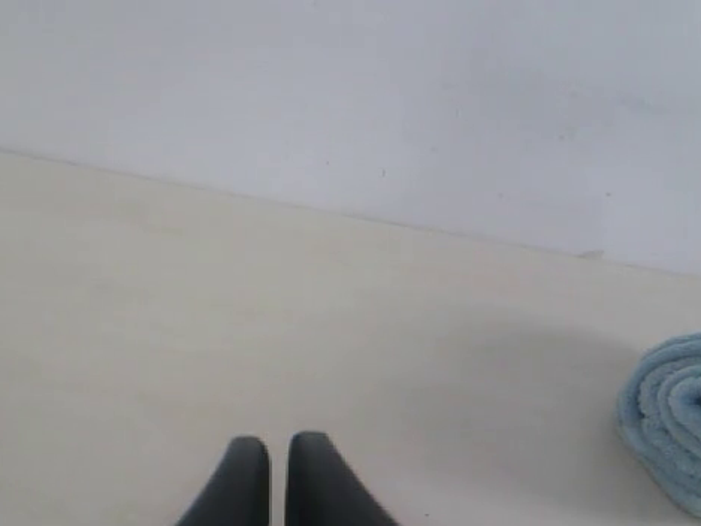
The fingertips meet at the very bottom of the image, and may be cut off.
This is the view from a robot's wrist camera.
Centering the tool tip on the towel located at x=688, y=410 calls for a sideways translation of 8.2 inches to the right.
The range from the camera to the towel located at x=688, y=410 is 15.0 inches.
